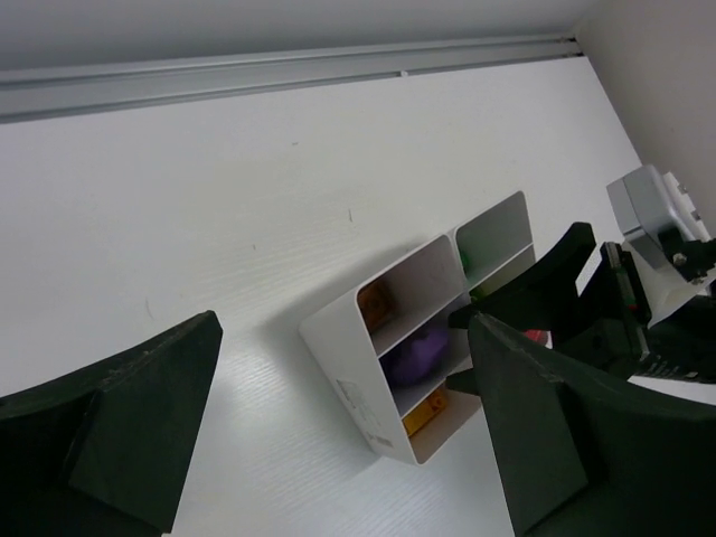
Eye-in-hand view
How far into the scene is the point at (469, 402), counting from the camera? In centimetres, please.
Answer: Around 38.9 centimetres
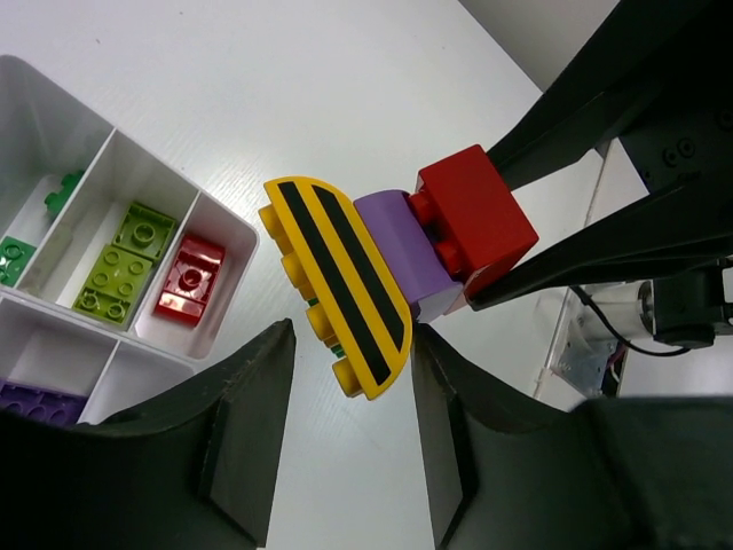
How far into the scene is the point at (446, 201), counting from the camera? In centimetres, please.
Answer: Around 11.6 centimetres
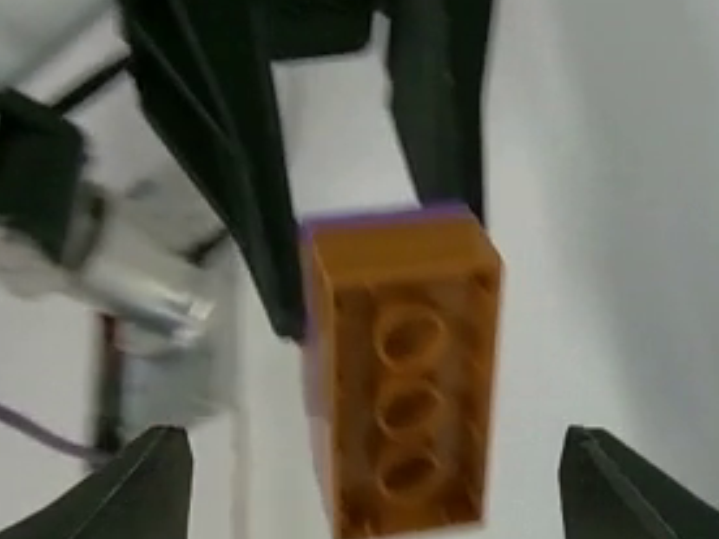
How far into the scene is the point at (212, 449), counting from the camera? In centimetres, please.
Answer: Around 54.7 centimetres
